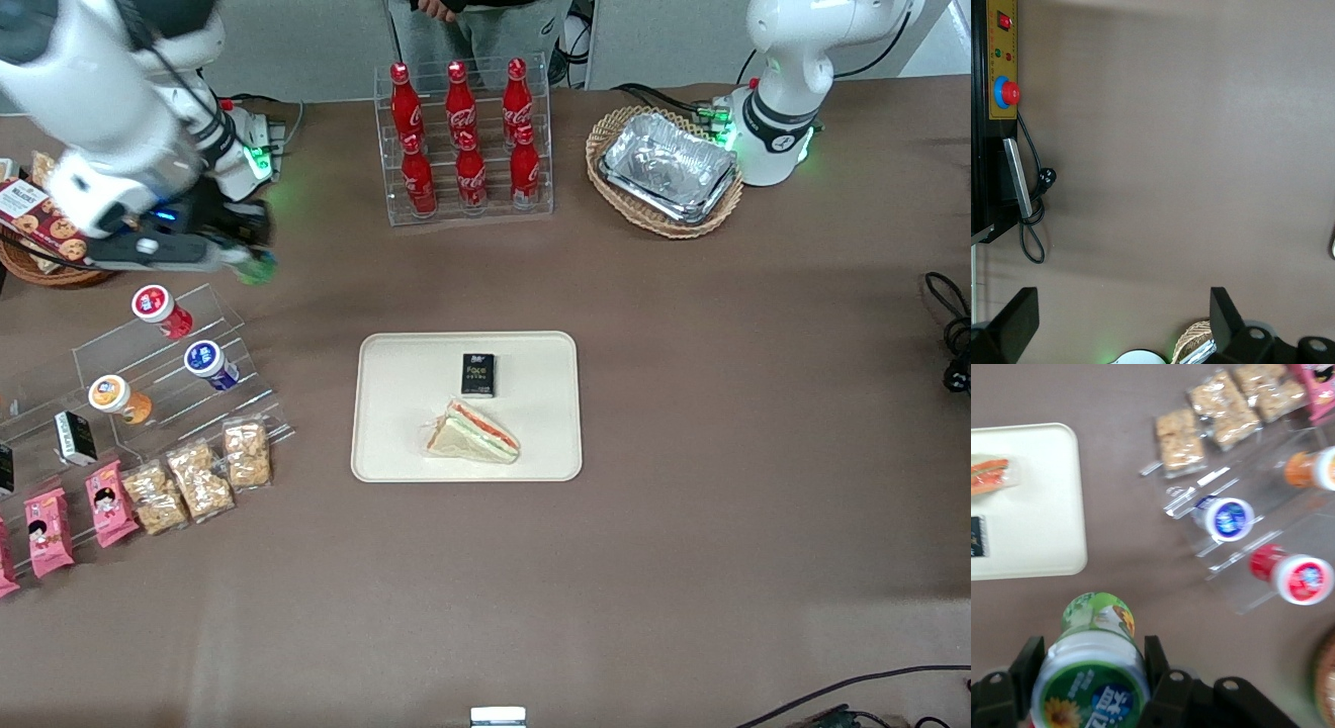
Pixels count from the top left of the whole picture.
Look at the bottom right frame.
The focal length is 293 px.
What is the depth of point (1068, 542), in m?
0.54
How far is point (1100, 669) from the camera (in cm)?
12.3
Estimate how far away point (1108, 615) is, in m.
0.17
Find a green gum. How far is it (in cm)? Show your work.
Position in the image: (1092, 668)
Opposite edges: (1044, 659), (1143, 659)
Apparent size = 1143 - 1044 = 99 px
Real size ~ 4.4 cm
Depth = focal length * real size / apparent size = 293 * 4.4 / 99 = 13.0 cm
